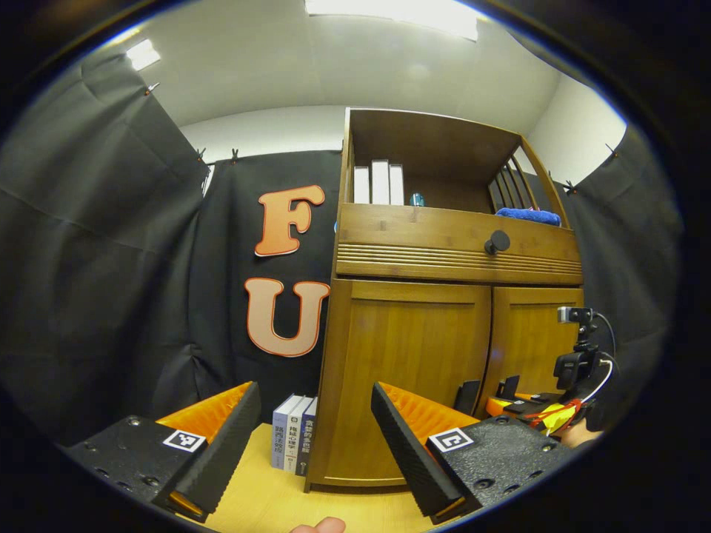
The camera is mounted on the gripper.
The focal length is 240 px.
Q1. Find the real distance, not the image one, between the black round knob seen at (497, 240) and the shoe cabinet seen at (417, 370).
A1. 280 mm

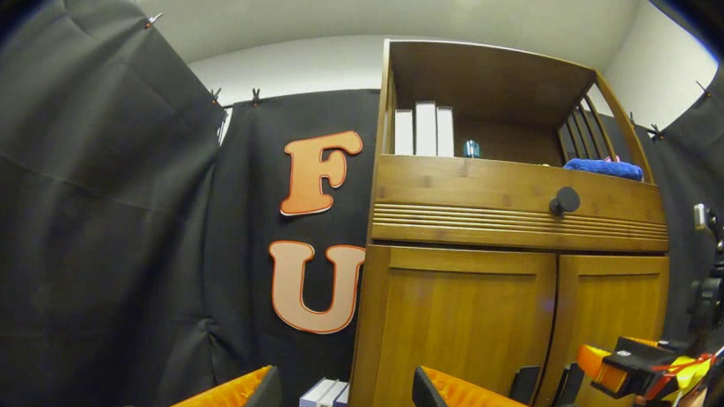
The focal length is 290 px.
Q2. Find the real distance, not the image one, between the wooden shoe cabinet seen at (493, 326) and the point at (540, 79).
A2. 731 mm

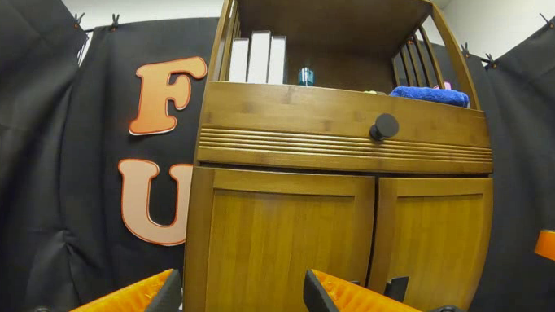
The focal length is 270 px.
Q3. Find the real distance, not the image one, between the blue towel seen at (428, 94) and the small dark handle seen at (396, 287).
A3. 414 mm

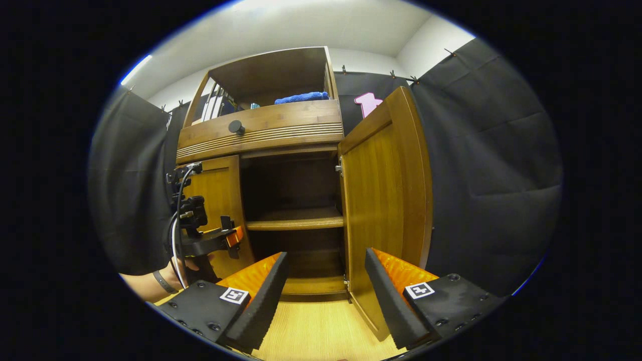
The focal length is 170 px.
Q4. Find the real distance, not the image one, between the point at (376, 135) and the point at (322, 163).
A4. 558 mm

